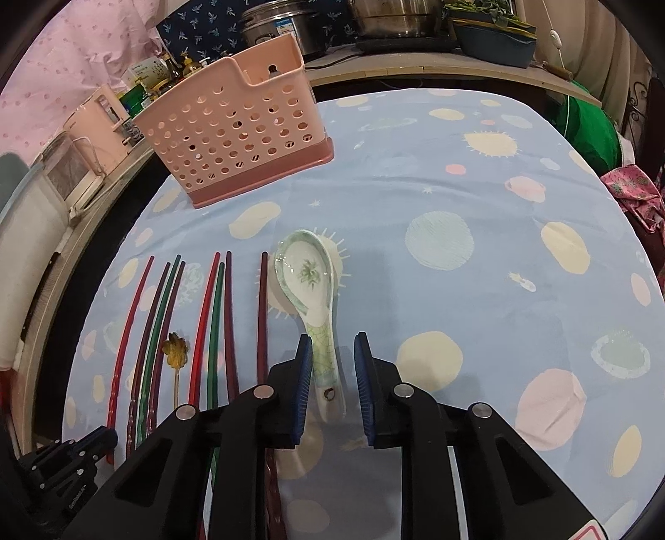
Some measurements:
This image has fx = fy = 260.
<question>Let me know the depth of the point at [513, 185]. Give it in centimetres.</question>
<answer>The point at [513, 185] sits about 17.0cm away.</answer>
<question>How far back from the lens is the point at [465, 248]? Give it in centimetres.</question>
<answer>I'd say 15.2cm.</answer>
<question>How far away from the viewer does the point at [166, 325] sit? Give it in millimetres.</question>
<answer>It's about 189mm away.</answer>
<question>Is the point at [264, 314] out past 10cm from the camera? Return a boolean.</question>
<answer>true</answer>
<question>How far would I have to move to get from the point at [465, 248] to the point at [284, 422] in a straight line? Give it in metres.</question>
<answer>~0.146m</answer>
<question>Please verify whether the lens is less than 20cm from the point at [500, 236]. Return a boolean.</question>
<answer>true</answer>
